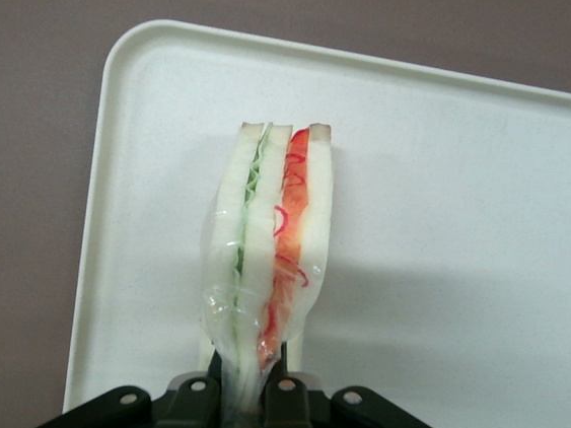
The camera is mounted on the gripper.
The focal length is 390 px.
A string stretched from the tray at column 465, row 184 to the wedge at column 269, row 256 would measure 15.4 centimetres.
Depth comparison of the wedge at column 269, row 256 and the tray at column 465, row 184: the farther is the tray.
The distance between the lens and the spot at pixel column 500, row 160 is 23.7 centimetres.
The camera depth at the spot at pixel column 514, row 384 is 24.4 centimetres.
The spot at pixel column 191, row 147 lies at roughly 22.8 centimetres from the camera.
Between the spot at pixel column 55, row 83 and the spot at pixel column 514, row 384, the distance is 33.3 centimetres.
